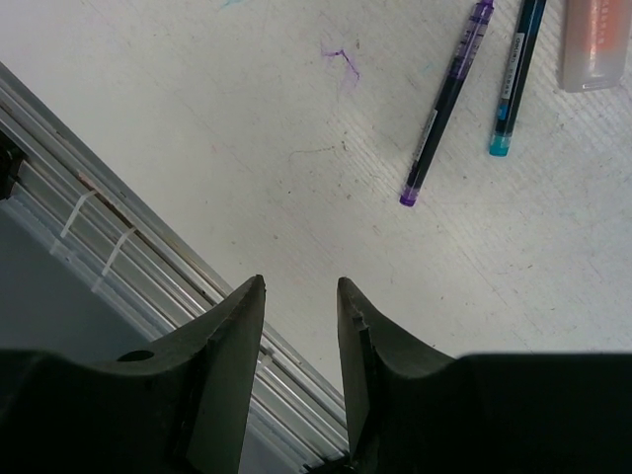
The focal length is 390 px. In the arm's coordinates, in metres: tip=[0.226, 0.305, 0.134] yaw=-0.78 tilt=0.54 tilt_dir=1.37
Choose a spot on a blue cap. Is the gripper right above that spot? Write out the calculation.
Blue cap: pixel (499, 148)
Where the gripper would land: (363, 194)
Error right in the picture ≈ 0.074 m
Error up in the picture ≈ 0.038 m
Picture right, in the arm's axes = (cos(yaw), sin(yaw)) = (cos(-0.78), sin(-0.78)) = (0.711, -0.703)
Picture up, in the arm's axes = (-sin(yaw), cos(yaw)) = (0.703, 0.711)
Move = error right × picture right + error up × picture up = 0.074 × (0.711, -0.703) + 0.038 × (0.703, 0.711) = (0.079, -0.025) m
Goal = tip + move = (0.226, 0.305) + (0.079, -0.025) = (0.305, 0.280) m
Distance to move = √(0.079² + (-0.025)²) = 0.083 m
Lined up (within 0.02 m)? 0.083 ≥ 0.02, so no
